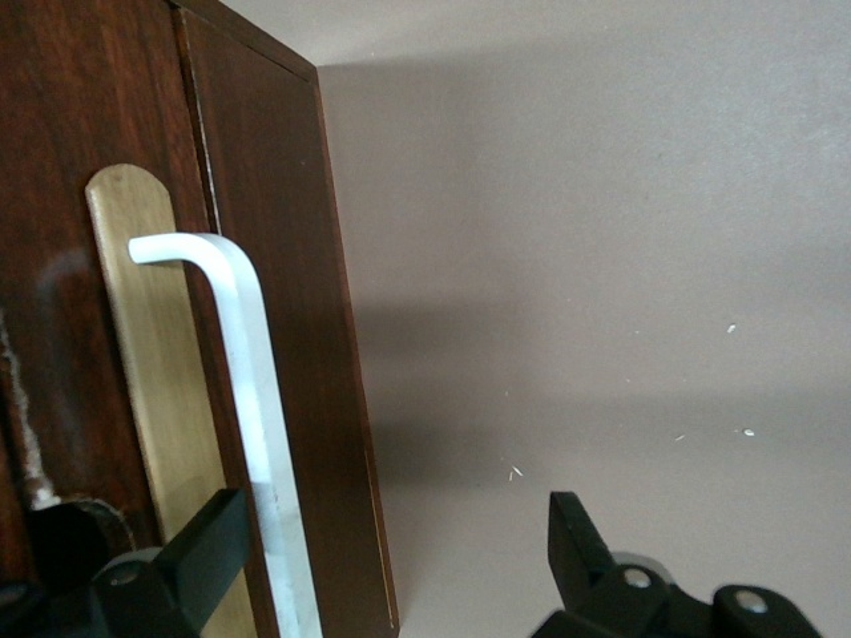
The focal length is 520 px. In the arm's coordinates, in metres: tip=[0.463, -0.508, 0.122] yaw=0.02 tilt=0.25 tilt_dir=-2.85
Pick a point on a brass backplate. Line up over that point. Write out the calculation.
Brass backplate: pixel (154, 386)
Spot straight below the gripper: (468, 398)
Error right in the picture ~ -0.062 m
Error up in the picture ~ 0.048 m
Picture right, in the arm's axes = (cos(yaw), sin(yaw)) = (cos(0.02), sin(0.02)) = (1.000, 0.020)
Picture up, in the arm's axes = (-sin(yaw), cos(yaw)) = (-0.020, 1.000)
Move = error right * picture right + error up * picture up = -0.062 * (1.000, 0.020) + 0.048 * (-0.020, 1.000) = (-0.063, 0.047) m
Target = tip + move = (0.463, -0.508) + (-0.063, 0.047) = (0.400, -0.461) m
Length of the move = sqrt((-0.063)**2 + 0.047**2) = 0.079 m
Already lined up (within 0.02 m)? 0.079 >= 0.02, so no
